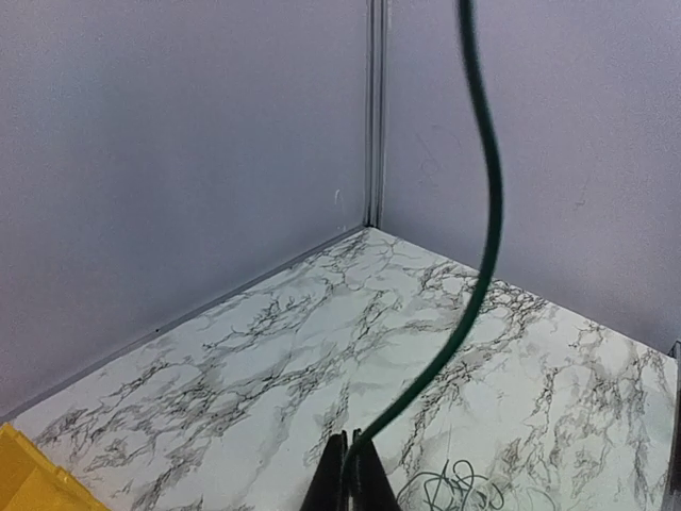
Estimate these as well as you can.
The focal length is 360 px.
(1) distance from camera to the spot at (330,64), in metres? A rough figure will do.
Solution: 0.61 metres
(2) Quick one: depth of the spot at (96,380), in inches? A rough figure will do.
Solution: 17 inches
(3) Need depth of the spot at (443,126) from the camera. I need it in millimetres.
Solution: 655 millimetres
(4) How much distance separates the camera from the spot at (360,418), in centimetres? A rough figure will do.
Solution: 40 centimetres
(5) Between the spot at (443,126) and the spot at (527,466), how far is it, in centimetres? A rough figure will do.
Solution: 60 centimetres
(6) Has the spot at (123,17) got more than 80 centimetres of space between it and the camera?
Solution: No
